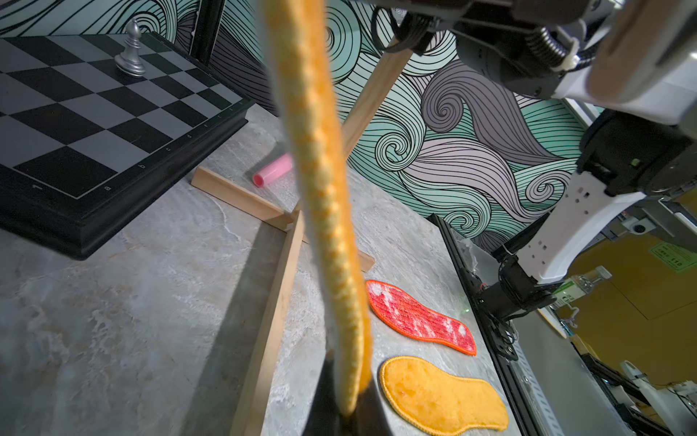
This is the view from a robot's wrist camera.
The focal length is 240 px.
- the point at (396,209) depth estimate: 62.9 cm
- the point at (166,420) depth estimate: 16.5 cm
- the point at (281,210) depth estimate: 32.9 cm
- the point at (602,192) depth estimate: 32.9 cm
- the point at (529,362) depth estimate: 51.4 cm
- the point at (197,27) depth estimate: 50.2 cm
